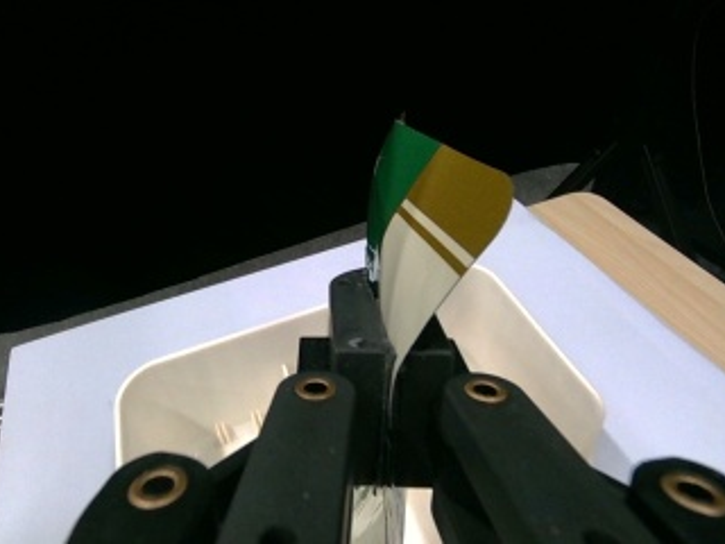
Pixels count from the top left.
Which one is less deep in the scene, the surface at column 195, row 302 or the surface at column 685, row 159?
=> The surface at column 195, row 302 is nearer the lens.
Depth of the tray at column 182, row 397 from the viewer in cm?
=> The tray at column 182, row 397 sits about 30.0 cm away.
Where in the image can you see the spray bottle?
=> I can't find the spray bottle in this picture.
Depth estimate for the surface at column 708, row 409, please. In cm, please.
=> It's about 34.6 cm away.
